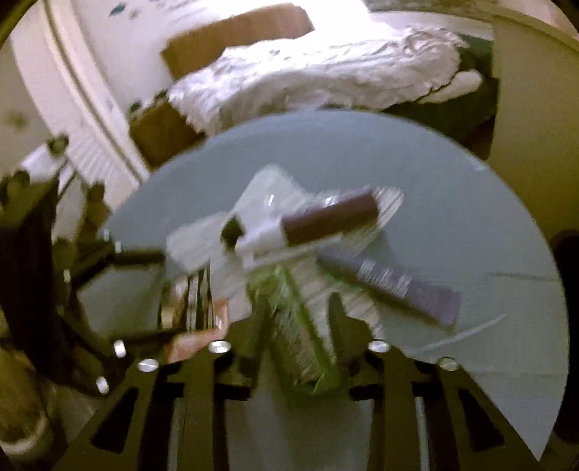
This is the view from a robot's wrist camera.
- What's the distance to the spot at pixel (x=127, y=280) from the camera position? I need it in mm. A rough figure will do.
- 224 mm
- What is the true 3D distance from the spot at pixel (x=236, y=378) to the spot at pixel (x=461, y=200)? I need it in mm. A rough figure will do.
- 202 mm
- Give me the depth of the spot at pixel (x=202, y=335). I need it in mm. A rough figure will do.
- 147 mm
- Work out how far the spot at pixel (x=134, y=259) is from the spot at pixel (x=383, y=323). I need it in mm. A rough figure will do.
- 217 mm
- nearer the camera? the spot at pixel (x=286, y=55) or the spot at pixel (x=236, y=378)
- the spot at pixel (x=236, y=378)
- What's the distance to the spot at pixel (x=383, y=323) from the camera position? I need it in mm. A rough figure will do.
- 130 mm
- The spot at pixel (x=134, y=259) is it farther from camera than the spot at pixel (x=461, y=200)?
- yes
